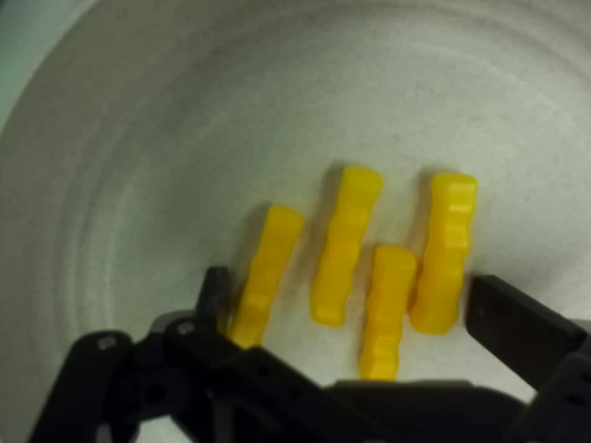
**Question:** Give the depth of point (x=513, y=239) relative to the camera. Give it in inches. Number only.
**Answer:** 6.1

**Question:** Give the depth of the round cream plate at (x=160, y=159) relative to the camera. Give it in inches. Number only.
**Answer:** 5.7

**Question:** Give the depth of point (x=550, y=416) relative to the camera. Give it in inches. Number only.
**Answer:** 3.2

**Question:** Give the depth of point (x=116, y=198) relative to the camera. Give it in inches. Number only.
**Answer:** 5.7

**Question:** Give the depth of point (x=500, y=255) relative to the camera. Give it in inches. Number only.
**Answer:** 6.2

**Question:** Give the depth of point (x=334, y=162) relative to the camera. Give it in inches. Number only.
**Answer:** 5.9

